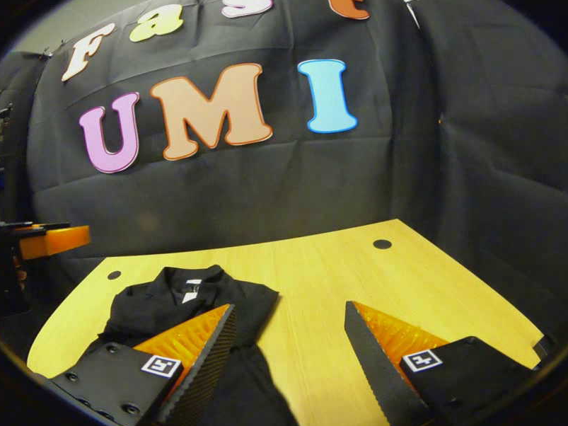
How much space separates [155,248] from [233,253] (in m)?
0.336

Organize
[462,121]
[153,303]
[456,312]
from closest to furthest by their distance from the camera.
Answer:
[456,312] < [153,303] < [462,121]

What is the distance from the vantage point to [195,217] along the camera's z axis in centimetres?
75.3

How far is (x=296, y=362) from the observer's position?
0.273 m

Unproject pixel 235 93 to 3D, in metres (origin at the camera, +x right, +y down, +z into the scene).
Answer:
(-0.151, -0.433, 0.639)

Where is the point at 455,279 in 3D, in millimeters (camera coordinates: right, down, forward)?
(382, 159, 392)

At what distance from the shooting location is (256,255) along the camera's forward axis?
0.652 meters

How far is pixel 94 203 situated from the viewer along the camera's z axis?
66.3cm

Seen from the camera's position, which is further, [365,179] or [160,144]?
[365,179]

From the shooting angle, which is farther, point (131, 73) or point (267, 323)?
point (131, 73)

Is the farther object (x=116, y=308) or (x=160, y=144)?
(x=160, y=144)

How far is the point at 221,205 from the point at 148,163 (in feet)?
1.008

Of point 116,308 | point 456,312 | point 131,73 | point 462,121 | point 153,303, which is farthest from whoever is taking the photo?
point 462,121

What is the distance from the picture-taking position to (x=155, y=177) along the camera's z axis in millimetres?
692

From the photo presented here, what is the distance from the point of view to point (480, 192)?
2.110 feet

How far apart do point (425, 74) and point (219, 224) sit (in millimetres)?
1041

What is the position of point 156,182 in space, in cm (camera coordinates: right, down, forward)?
(-42.7, -12.1, 69.8)

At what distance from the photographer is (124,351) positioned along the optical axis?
0.064 m

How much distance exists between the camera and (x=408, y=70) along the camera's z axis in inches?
24.85

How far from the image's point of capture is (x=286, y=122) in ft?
2.274

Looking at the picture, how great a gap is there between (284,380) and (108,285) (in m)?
0.594

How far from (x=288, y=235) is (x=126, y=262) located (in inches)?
23.60

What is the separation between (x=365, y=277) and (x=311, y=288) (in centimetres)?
12.4
